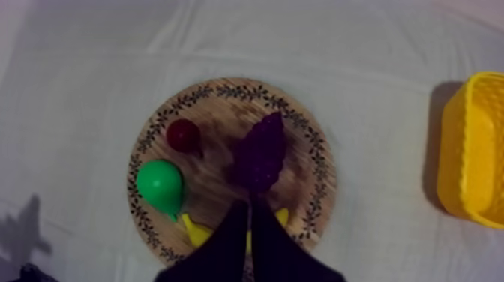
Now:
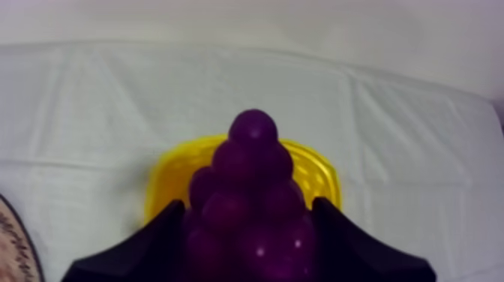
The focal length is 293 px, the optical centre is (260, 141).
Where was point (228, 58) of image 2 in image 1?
[459, 24]
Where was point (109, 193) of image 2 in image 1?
[396, 105]
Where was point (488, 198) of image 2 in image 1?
out of view
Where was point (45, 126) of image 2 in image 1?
[333, 45]
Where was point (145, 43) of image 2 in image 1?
out of view
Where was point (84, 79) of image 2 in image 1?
[362, 15]
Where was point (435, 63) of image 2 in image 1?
out of view
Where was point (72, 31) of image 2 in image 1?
out of view
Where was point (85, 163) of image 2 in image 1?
[375, 80]
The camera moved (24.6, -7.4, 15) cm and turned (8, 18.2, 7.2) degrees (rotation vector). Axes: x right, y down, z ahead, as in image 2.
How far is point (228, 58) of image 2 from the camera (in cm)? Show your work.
Same point in image 1: (459, 24)
Lens distortion: too large to triangulate
Depth by eye ≈ 40.7 cm
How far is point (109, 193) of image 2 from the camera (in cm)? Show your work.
Same point in image 1: (396, 105)
Lens distortion: too large to triangulate
Depth by eye ≈ 31.2 cm
